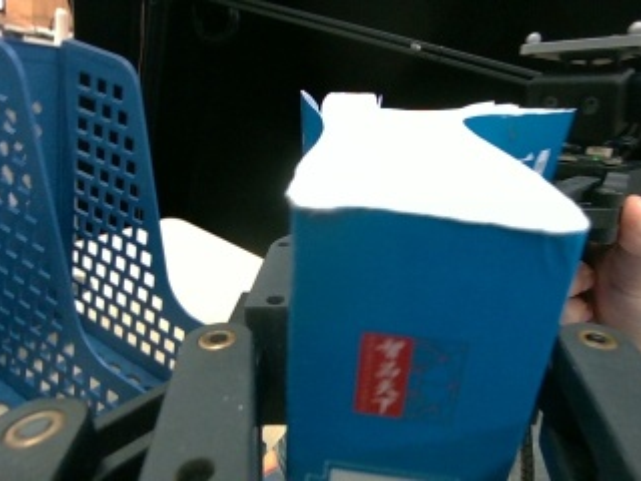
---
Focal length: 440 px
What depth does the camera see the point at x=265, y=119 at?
147.3 centimeters
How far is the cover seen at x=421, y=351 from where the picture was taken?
6.4 centimeters
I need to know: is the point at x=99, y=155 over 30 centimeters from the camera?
Yes
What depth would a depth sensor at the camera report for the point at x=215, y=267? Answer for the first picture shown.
62.8 centimeters
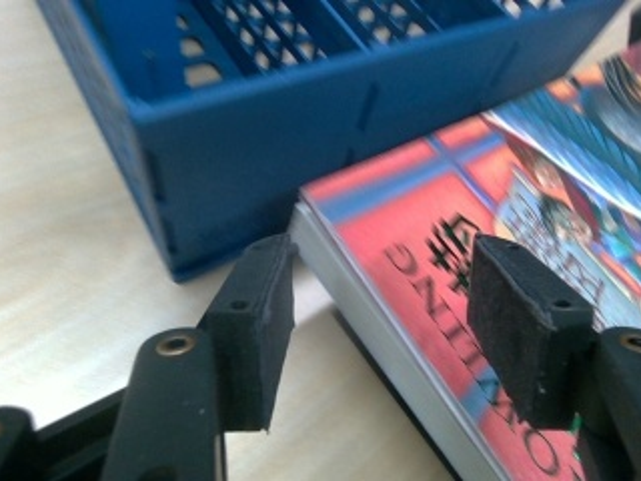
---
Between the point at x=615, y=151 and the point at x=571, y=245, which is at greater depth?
The point at x=615, y=151
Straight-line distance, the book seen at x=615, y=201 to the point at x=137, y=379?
18.2 centimeters
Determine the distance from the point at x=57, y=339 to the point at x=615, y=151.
24.4 centimeters
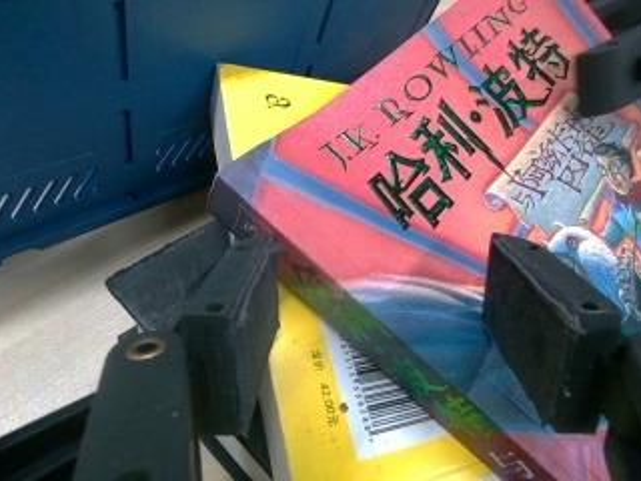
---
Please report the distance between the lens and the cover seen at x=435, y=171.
12.0 centimeters
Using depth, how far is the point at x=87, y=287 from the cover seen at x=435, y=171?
12.2 centimeters
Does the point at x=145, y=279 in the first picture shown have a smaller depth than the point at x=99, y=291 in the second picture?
No
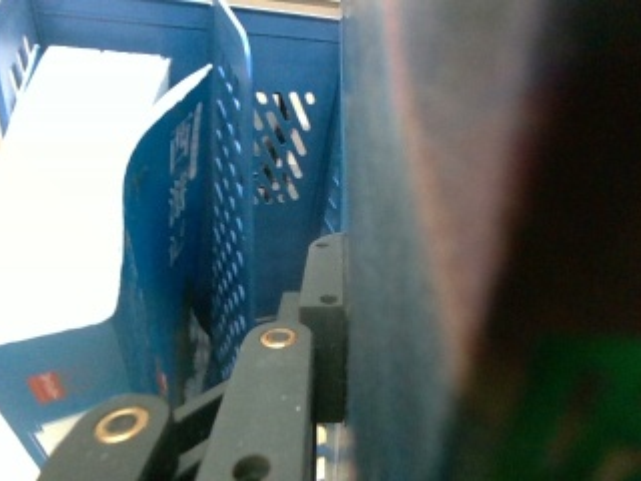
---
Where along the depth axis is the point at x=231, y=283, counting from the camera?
25.9 centimeters
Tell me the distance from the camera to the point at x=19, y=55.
17.7 centimeters
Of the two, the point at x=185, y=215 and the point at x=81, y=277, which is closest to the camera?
The point at x=81, y=277
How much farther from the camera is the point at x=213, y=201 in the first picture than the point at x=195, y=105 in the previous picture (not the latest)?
152.0 centimeters
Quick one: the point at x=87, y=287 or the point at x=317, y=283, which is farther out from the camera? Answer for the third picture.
The point at x=87, y=287
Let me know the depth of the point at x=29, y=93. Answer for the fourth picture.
17.0 centimeters
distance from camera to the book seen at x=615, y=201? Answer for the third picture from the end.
16.8 centimeters
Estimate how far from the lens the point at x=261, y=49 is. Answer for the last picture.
26.5 centimeters
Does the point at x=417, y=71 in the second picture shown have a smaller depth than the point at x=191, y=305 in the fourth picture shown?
Yes
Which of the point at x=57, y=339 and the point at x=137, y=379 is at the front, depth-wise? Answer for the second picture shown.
The point at x=137, y=379
